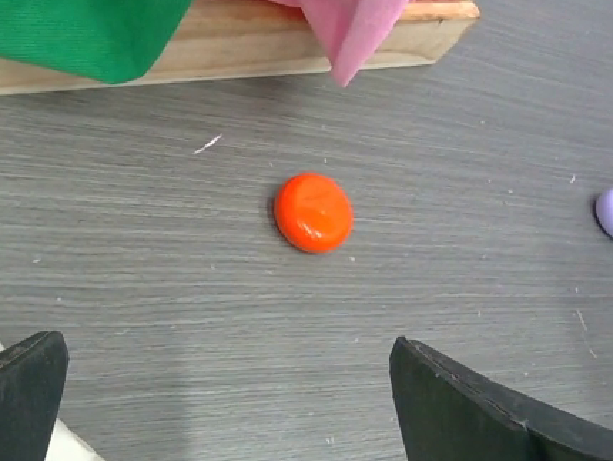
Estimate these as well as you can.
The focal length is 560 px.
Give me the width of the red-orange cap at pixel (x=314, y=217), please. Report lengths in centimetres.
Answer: 4.8 centimetres
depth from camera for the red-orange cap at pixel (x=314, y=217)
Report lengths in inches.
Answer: 12.7 inches
